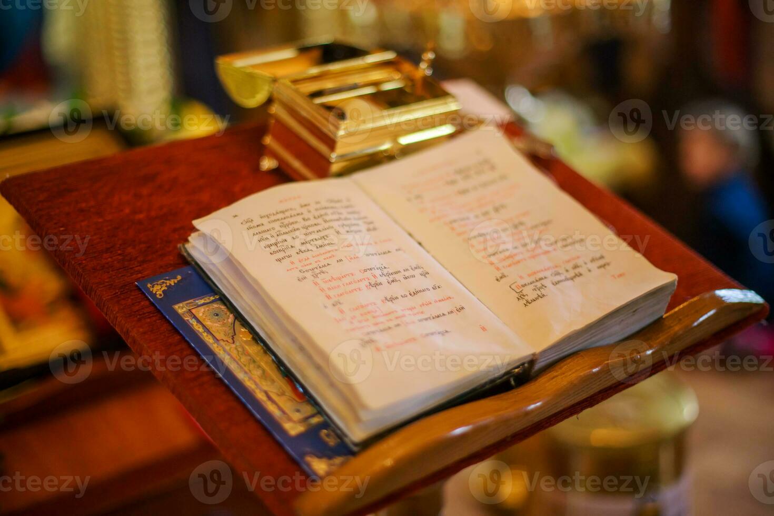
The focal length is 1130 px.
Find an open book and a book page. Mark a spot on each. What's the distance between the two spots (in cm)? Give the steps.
Open book: at (423, 277), depth ≈ 74.5 cm
Book page: at (361, 293), depth ≈ 71.3 cm
Gap in the image plane ≈ 4.1 cm
Depth gap = 74.5 - 71.3 = 3.2 cm
Distance = √(gap in the image plane² + depth gap²) = √(4.1² + 3.2²) = 5.2 cm
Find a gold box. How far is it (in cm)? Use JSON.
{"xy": [338, 105], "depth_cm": 86.2}
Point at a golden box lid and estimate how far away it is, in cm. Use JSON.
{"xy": [288, 65], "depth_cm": 92.2}
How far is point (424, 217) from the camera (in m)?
0.81
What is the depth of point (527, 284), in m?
0.76
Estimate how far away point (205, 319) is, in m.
0.73
